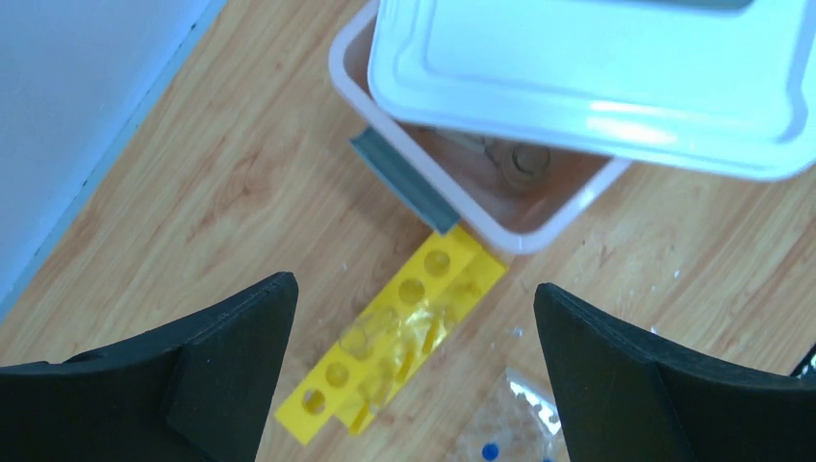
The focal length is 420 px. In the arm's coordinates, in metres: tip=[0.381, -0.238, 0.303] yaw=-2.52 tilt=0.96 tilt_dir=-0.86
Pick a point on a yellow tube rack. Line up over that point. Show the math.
Yellow tube rack: pixel (448, 274)
Going straight down, the gripper lands at: (447, 276)
Error right in the image ≈ 0.002 m
Error up in the image ≈ 0.001 m
Image right, in the arm's axes = (cos(yaw), sin(yaw)) = (cos(-2.52), sin(-2.52)) = (-0.813, -0.582)
Image up, in the arm's axes = (-sin(yaw), cos(yaw)) = (0.582, -0.813)
Move = error right × image right + error up × image up = 0.002 × (-0.813, -0.582) + 0.001 × (0.582, -0.813) = (-0.001, -0.002) m
Goal = tip + move = (0.381, -0.238) + (-0.001, -0.002) = (0.380, -0.240) m
Distance to move = √((-0.001)² + (-0.002)²) = 0.002 m
Lined up before the move (within 0.02 m)? 0.002 < 0.02, so yes
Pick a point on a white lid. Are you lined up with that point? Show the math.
White lid: pixel (670, 82)
Going straight down, the gripper lands at: (447, 276)
Error right in the image ≈ 0.144 m
Error up in the image ≈ 0.125 m
Image right, in the arm's axes = (cos(yaw), sin(yaw)) = (cos(-2.52), sin(-2.52)) = (-0.813, -0.582)
Image up, in the arm's axes = (-sin(yaw), cos(yaw)) = (0.582, -0.813)
Move = error right × image right + error up × image up = 0.144 × (-0.813, -0.582) + 0.125 × (0.582, -0.813) = (-0.044, -0.185) m
Goal = tip + move = (0.381, -0.238) + (-0.044, -0.185) = (0.337, -0.423) m
Distance to move = √((-0.044)² + (-0.185)²) = 0.190 m
Lined up (within 0.02 m)? 0.190 ≥ 0.02, so no
